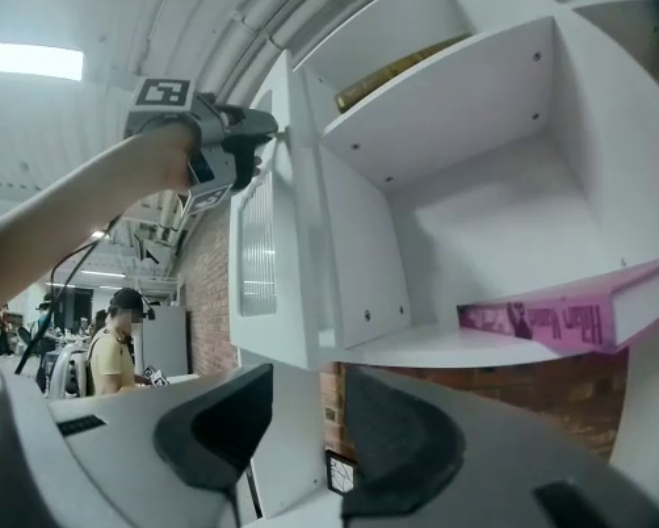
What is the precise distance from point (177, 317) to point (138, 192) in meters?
2.39

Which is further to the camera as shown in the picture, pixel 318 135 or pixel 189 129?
pixel 318 135

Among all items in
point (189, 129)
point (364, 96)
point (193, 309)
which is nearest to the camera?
point (189, 129)

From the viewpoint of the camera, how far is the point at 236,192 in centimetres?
26.3

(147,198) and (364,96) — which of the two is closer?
(364,96)

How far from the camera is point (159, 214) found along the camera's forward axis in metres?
2.28

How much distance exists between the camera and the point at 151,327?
63.61 inches

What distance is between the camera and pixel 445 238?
37.0cm

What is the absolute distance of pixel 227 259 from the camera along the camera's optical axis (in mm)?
1282

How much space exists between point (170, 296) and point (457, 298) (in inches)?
155.21

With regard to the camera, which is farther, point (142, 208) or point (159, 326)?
point (142, 208)

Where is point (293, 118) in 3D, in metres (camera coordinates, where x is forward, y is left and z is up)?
(0.261, 0.050, 0.220)

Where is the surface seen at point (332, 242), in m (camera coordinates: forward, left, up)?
(0.245, -0.004, 0.027)

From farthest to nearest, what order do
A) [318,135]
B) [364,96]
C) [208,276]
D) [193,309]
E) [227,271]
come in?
1. [193,309]
2. [208,276]
3. [227,271]
4. [318,135]
5. [364,96]

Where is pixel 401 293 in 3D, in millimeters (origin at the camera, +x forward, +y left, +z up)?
(377, -139, -57)

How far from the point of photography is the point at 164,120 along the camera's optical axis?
138 mm

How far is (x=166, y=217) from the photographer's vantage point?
185.2cm

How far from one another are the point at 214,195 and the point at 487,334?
1.078 ft

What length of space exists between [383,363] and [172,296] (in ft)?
12.46

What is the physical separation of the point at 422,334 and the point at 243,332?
0.989ft

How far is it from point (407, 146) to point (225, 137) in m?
0.29

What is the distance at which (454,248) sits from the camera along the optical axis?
356 mm

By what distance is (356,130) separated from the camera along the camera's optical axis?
0.905ft
